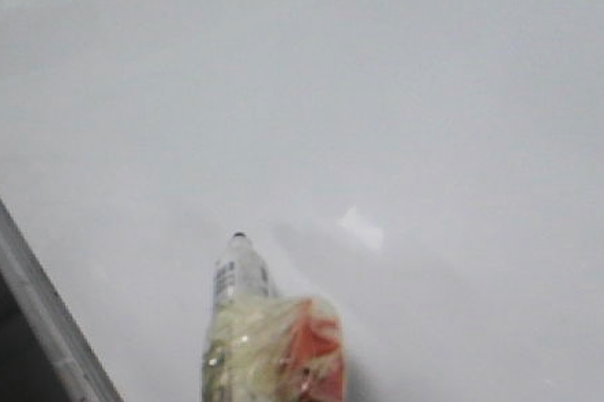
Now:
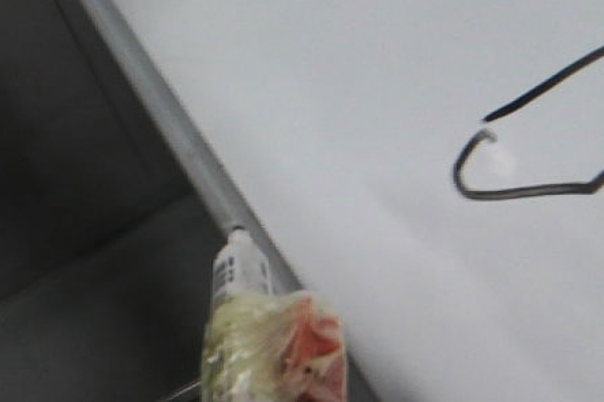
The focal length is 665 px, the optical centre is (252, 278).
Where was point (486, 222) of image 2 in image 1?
hidden
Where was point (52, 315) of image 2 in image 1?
out of view
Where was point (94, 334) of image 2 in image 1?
out of view
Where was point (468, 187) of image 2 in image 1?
hidden
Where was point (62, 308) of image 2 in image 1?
out of view
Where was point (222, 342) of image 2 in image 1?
moved
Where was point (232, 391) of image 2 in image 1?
moved
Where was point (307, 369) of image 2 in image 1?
moved
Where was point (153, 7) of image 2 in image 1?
out of view
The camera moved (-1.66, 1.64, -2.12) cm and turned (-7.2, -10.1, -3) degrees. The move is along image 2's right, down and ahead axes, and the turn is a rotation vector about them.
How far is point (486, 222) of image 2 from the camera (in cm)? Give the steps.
Same point in image 1: hidden, so can't triangulate
Estimated depth ~ 21.0 cm
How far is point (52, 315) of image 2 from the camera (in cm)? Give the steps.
Same point in image 1: out of view, so can't triangulate
Estimated depth ~ 134.3 cm
